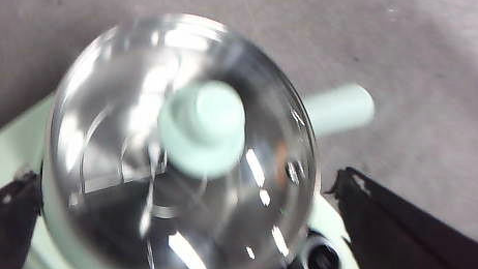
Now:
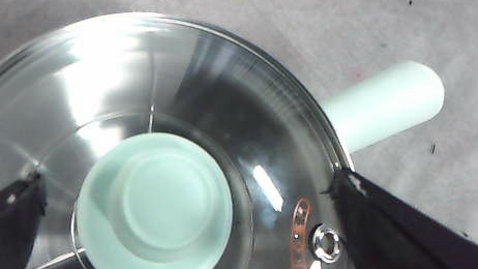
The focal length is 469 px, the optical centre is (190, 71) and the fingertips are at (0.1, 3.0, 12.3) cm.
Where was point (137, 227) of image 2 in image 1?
[205, 118]
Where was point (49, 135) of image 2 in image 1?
[124, 93]
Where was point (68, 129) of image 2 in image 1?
[135, 92]
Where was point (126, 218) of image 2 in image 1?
[198, 114]
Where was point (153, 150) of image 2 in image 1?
[211, 88]
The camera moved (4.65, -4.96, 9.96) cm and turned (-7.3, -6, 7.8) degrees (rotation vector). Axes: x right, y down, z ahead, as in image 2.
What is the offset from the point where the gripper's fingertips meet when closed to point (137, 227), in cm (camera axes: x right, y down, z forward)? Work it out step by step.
In image 1: (205, 118)
Lens distortion: small
With the camera's turn undone = (205, 118) rotated by (7.3, 6, -7.8) degrees = (256, 53)
Shift in y = 53 - 227 = -174 px
Pixels from centre = 53 - 71 = -18 px
Depth = (focal length * move down - pixels from centre * move ahead) / shift = (469 * (-4.96) - (-18) * 9.96) / (-174) = (-2326.24 - (-179.28)) / (-174) = -2146.96 / (-174) = 12.3 cm
Right of the camera = (x - centre x) * depth / focal length = (137 - 190) * 12.3 / 469 = -1.4 cm
Down from the camera = (y - centre y) * depth / focal length = (227 - 71) * 12.3 / 469 = 4.1 cm
Offset = (right, down, depth) - fingertips = (-1.4, 4.1, 12.3) - (0.1, 3.0, 12.3) = (-1.5, 1.1, 0.0) cm
Between the fingers? maybe
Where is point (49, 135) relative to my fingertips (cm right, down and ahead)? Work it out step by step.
In image 1: (124, 93)
Lens distortion: small
With the camera's turn undone = (124, 93) rotated by (7.3, 6, -7.8) degrees = (173, 39)
Shift in x = 173 - 49 = 124 px
Pixels from centre = 173 - 190 = -17 px
Depth = (focal length * move right - pixels from centre * move ahead) / shift = (469 * 4.65 - (-17) * 9.96) / 124 = (2180.85 - (-169.32)) / 124 = 2350.17 / 124 = 19.0 cm
Right of the camera = (x - centre x) * depth / focal length = (49 - 190) * 19.0 / 469 = -5.7 cm
Down from the camera = (y - centre y) * depth / focal length = (135 - 71) * 19.0 / 469 = 2.6 cm
Offset = (right, down, depth) - fingertips = (-5.7, 2.6, 19.0) - (0.1, 3.0, 12.3) = (-5.8, -0.4, 6.7) cm
Between the fingers? no
